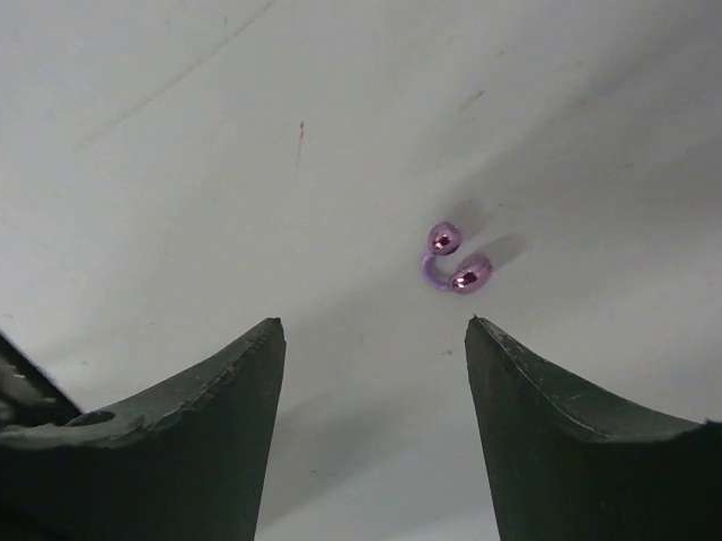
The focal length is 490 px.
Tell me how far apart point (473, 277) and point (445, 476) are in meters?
0.114

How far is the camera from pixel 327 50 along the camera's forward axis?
17.0 cm

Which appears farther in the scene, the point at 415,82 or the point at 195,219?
the point at 195,219

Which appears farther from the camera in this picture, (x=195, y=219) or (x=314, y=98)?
(x=195, y=219)

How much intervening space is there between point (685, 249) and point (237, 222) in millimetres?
179

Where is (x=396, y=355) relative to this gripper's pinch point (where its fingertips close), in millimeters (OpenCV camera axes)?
(12, 20, 67)

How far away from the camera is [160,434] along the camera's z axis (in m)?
0.065

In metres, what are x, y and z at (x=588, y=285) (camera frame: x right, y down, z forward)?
(0.093, 0.006, 0.195)

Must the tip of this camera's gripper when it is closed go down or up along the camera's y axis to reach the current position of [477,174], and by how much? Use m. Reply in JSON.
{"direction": "up", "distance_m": 0.054}

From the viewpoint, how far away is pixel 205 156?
188 millimetres

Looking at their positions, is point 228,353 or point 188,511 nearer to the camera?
point 188,511

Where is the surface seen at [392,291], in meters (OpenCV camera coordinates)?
(0.013, 0.009, 0.204)

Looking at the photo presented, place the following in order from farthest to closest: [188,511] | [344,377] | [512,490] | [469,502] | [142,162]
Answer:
[469,502] → [344,377] → [142,162] → [512,490] → [188,511]

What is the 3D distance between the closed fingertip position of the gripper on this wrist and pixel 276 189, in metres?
0.075

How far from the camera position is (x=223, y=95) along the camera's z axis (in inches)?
7.05

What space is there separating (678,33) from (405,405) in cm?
18.0

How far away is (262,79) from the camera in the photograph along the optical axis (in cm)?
17.6

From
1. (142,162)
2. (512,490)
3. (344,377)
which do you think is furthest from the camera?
(344,377)

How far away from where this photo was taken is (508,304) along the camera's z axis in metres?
0.202

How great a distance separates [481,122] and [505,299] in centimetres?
7.3

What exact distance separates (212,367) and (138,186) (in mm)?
123

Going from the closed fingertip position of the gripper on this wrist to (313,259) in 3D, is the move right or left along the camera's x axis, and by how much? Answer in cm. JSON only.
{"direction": "left", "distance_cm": 2.4}

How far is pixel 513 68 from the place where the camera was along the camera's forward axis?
0.167 metres

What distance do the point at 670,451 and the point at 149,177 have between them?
7.65 inches

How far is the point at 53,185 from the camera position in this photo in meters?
0.199

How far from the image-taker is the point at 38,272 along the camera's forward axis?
0.215m

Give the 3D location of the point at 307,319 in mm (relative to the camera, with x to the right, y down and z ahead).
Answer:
(-23, 21, 213)
